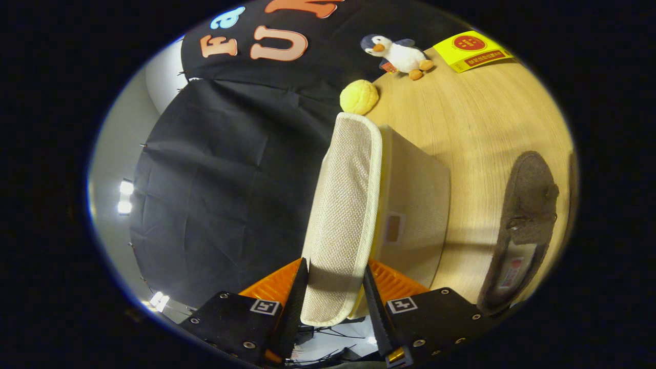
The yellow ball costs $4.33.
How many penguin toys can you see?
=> There is one penguin toy.
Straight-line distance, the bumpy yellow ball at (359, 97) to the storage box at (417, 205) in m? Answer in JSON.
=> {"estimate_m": 0.508}
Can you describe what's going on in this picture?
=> A gripper with orange and black jaws is holding the edge of a beige fabric object over a light wooden surface. A plush penguin, a yellow ball, a bright yellow package and a grey slipper-like item lie around it. Black cloth covers the area to the left, with colorful letters at the top.
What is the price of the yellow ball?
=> The yellow ball costs $4.33.
